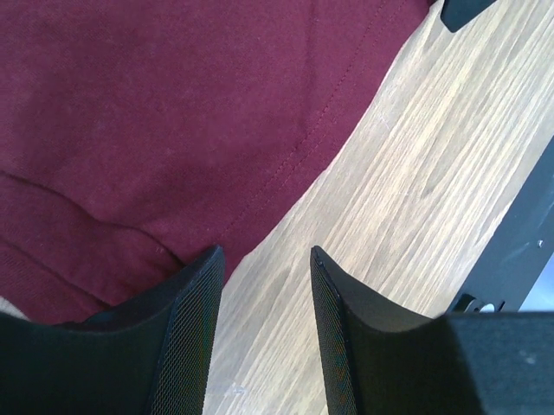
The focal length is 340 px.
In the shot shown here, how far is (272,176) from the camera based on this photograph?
0.488 ft

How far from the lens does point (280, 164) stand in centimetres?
14.9

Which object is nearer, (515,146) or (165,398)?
(165,398)

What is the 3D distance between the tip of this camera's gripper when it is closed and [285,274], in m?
0.047

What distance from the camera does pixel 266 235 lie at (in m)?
0.160

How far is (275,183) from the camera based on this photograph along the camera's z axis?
0.151m

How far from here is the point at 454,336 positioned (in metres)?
0.035

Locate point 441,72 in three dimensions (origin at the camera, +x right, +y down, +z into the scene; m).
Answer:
(0.101, -0.088, 0.210)

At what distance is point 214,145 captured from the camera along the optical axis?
131mm

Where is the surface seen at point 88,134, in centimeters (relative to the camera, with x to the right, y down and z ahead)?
(-6.3, -2.6, 11.2)

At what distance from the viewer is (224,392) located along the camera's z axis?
0.194 m

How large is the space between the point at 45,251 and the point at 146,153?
50 millimetres

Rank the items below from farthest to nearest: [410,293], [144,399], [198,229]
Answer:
[410,293] → [198,229] → [144,399]

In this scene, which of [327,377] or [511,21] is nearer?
[327,377]

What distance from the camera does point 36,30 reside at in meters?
0.098

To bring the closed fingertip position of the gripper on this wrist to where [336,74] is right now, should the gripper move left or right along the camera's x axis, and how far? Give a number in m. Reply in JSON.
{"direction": "right", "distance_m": 0.031}

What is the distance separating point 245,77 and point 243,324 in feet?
0.420

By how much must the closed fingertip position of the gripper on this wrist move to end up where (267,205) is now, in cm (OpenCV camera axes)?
(0.1, -1.9, 0.3)

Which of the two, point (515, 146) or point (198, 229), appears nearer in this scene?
point (198, 229)

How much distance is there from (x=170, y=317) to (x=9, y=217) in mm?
75

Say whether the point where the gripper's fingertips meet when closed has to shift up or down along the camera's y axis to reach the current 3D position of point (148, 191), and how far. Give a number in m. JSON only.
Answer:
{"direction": "up", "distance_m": 0.024}

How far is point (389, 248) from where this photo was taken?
0.232m

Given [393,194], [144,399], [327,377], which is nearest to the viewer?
[144,399]

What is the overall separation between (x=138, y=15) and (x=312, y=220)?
12.5 cm

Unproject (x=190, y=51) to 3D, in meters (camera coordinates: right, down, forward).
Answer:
(-0.031, -0.057, 0.118)

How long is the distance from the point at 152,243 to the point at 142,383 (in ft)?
0.249

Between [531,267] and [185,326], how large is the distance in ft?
1.315
